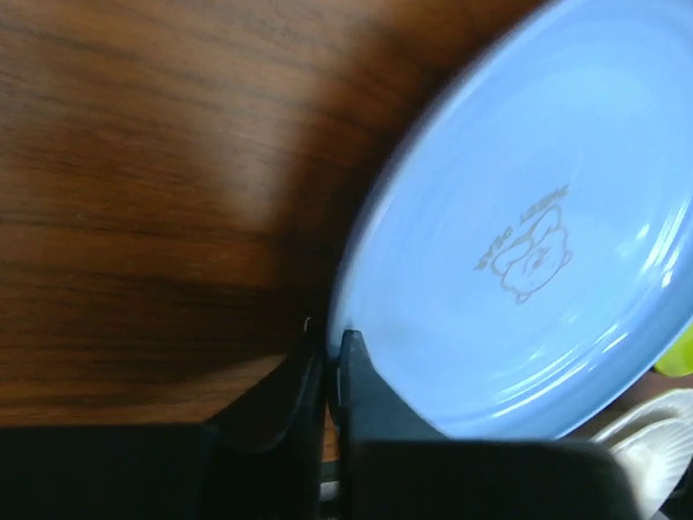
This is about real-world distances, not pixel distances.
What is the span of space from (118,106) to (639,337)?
0.232 meters

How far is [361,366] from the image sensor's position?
107 mm

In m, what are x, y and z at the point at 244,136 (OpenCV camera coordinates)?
(-0.025, -0.030, 0.111)

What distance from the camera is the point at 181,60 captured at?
9.7 centimetres

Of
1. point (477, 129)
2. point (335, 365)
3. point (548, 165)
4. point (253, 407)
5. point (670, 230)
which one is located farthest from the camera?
point (670, 230)

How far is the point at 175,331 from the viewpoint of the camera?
0.420ft

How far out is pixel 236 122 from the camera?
109 mm

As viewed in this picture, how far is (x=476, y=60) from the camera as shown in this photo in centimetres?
12.9

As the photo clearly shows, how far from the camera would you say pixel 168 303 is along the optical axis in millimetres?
123

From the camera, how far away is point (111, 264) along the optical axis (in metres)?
0.111

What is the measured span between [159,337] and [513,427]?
167 millimetres

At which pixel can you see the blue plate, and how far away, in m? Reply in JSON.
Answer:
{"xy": [528, 249], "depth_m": 0.170}

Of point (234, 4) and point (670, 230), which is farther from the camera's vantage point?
point (670, 230)

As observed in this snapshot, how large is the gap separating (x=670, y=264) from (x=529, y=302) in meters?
0.074

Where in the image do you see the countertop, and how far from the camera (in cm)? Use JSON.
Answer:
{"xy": [154, 156], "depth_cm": 10.4}

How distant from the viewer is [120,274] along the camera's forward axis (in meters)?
0.113

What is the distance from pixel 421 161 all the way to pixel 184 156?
0.201 ft

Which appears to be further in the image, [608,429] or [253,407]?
[608,429]

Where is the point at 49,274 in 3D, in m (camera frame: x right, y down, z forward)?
(-0.068, 0.003, 0.106)
